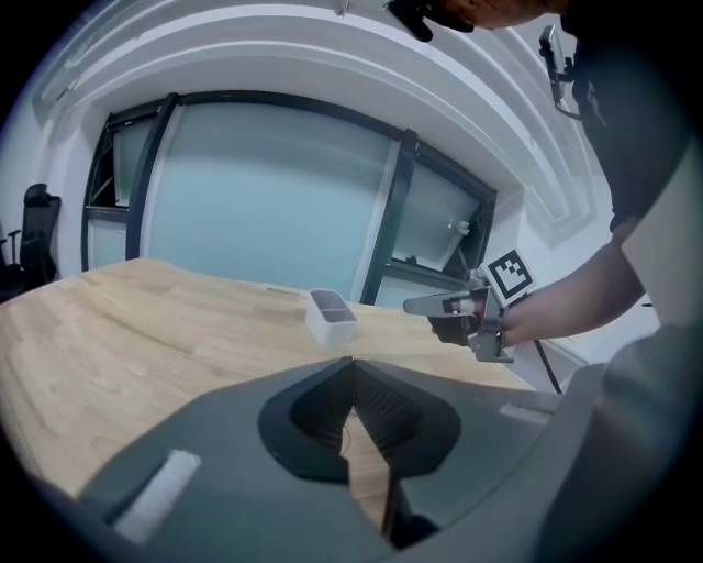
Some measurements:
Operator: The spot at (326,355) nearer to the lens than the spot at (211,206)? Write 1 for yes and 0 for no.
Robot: 1
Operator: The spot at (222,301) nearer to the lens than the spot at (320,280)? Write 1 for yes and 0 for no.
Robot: 1
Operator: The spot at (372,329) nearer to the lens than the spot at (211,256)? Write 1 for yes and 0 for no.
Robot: 1
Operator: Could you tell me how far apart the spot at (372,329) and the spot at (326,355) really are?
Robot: I'd say 0.21m.
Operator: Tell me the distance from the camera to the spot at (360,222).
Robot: It's roughly 1.02m from the lens.
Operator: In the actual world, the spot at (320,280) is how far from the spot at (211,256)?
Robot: approx 0.72m
